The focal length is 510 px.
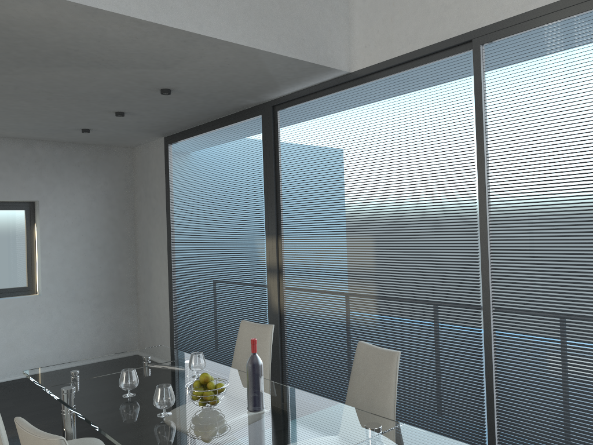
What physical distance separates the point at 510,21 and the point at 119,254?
529cm

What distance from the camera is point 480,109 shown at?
3004 mm

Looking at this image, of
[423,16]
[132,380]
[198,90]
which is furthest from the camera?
[198,90]

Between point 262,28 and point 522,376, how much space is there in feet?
8.44

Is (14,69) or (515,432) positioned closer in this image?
(515,432)

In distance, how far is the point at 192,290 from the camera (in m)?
5.62

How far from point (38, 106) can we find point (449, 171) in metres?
3.49

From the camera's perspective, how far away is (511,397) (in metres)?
2.89

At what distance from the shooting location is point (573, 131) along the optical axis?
2.62 m

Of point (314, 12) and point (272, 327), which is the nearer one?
point (272, 327)

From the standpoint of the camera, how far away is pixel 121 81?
3815 millimetres

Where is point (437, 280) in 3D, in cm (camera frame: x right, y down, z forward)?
(90, 37, 327)

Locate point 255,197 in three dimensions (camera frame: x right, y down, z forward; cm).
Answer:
(-38, -23, 471)

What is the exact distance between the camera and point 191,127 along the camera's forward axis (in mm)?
5551

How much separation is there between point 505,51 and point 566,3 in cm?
37

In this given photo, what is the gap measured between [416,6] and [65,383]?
124 inches

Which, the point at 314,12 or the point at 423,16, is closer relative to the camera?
the point at 423,16

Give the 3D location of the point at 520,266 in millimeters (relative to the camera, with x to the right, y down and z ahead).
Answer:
(1238, 242, 2840)

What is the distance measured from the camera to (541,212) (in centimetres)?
274

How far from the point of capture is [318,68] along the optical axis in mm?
3654

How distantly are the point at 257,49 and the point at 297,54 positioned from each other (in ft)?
1.09

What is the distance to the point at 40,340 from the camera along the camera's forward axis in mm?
5929

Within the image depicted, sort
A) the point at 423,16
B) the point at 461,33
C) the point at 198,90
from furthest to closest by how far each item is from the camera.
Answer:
the point at 198,90 → the point at 423,16 → the point at 461,33
